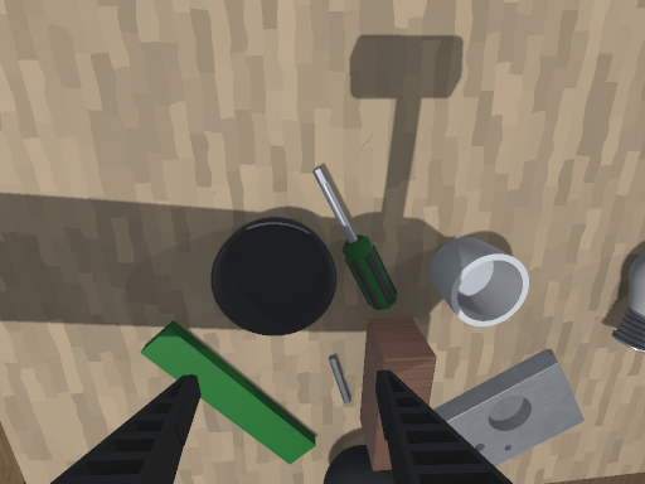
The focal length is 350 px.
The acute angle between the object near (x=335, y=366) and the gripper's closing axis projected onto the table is 74°.
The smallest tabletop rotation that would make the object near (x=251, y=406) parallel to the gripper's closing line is 50°.
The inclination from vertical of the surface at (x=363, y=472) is 11°.
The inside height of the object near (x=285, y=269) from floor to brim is 2.8 cm.
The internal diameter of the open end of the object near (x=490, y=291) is 4.3 cm.
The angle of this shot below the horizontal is 70°.
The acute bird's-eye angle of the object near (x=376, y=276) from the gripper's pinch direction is 63°.
